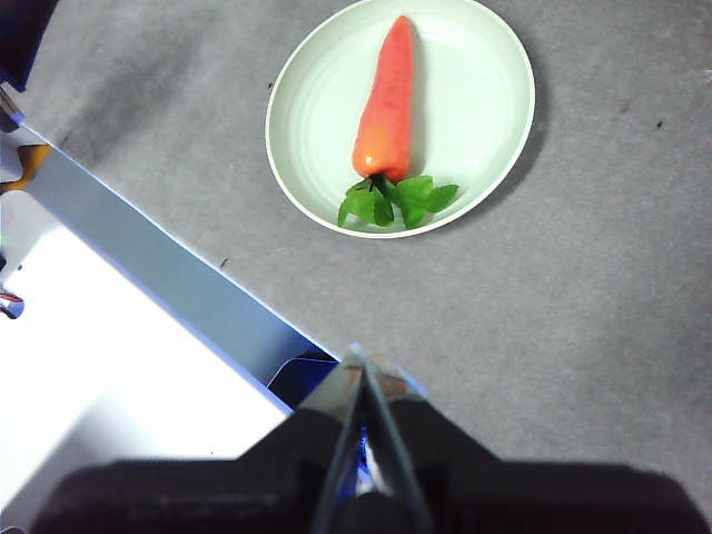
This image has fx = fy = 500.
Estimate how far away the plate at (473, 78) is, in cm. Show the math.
Actual size ≈ 19.8 cm
Opposite edges: (266, 119), (532, 119)
Size in pixels = 532 - 266 = 266 px
Depth = focal length · actual size / size in pixels = 500 · 19.8 / 266 = 37.2 cm
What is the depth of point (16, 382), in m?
0.423
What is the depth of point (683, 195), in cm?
32.2
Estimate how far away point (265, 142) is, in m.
0.420
